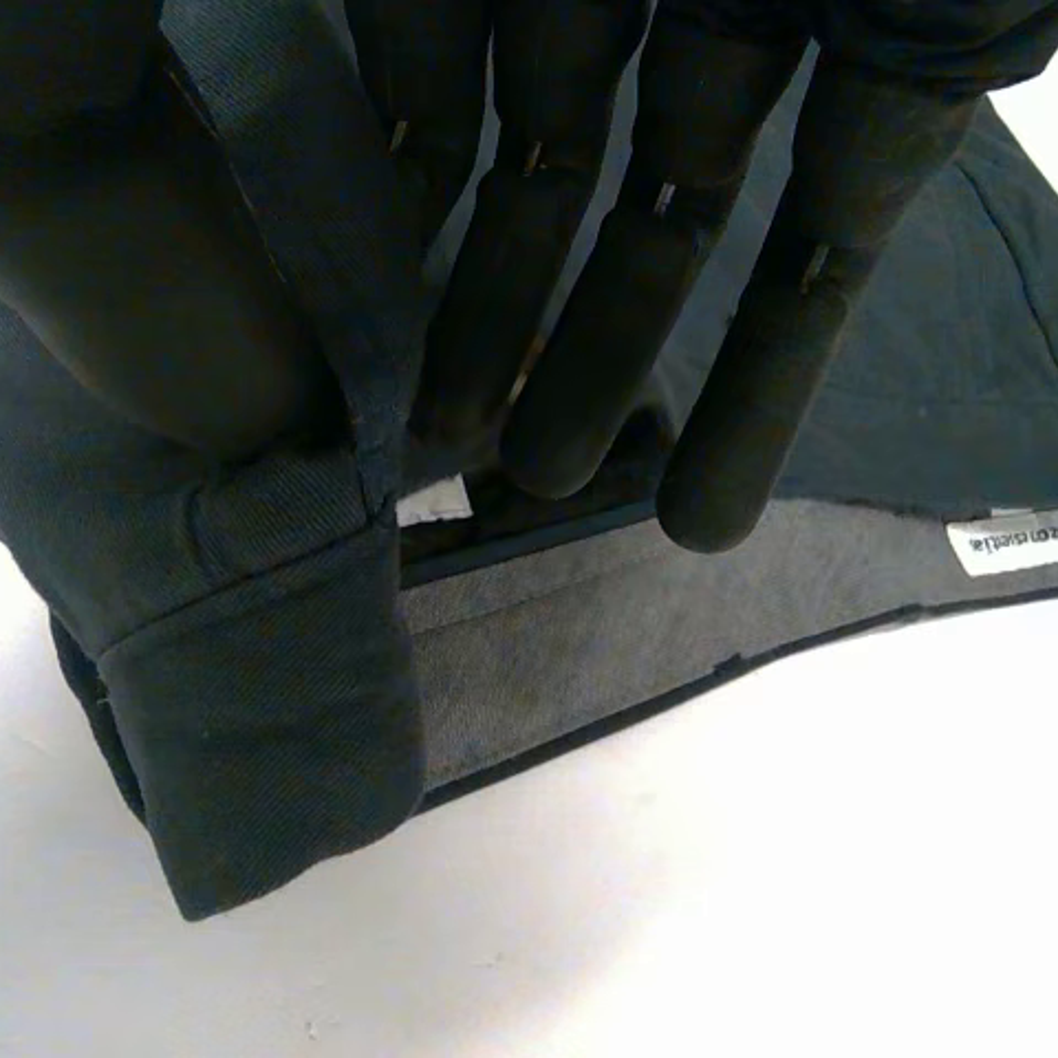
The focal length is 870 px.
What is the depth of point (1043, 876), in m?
0.23
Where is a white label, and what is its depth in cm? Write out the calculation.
Pixel: (1030, 541)
Opposite edges: (1032, 511), (1040, 566)
Span in the image = √((1040 - 1032)² + (566 - 511)²) = 56 px
Real span ≈ 1.8 cm
Distance from the camera = focal length × real span / span in the image = 870 × 1.8 / 56 = 28.0 cm
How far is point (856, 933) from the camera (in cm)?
20.8
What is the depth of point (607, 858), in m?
0.19
